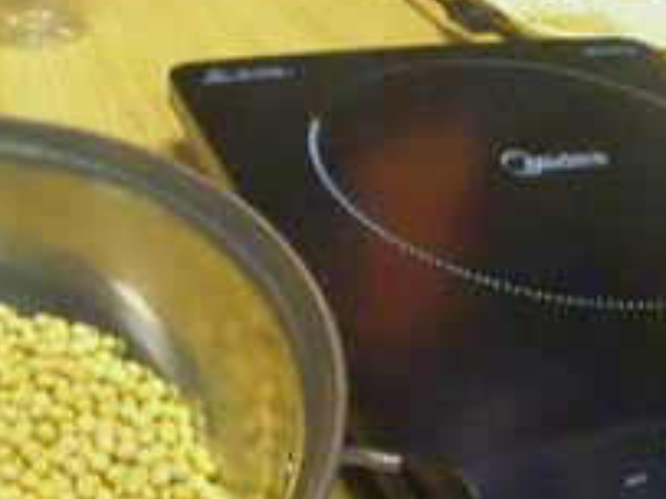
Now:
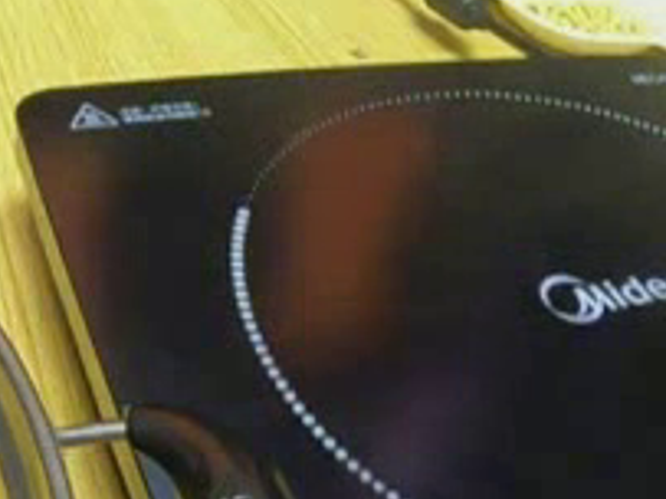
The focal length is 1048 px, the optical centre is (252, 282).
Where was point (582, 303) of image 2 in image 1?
[527, 165]
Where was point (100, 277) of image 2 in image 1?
[233, 156]
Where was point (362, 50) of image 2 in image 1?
[393, 42]
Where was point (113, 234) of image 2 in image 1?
[239, 136]
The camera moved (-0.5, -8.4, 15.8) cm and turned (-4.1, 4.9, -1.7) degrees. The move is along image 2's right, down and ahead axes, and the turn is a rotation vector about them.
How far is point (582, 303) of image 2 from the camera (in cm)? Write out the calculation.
In image 1: (527, 165)
Lens distortion: too large to triangulate
Depth by eye ≈ 25.2 cm
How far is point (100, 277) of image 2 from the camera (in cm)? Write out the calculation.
In image 1: (233, 156)
Lens distortion: too large to triangulate
Depth by eye ≈ 24.0 cm
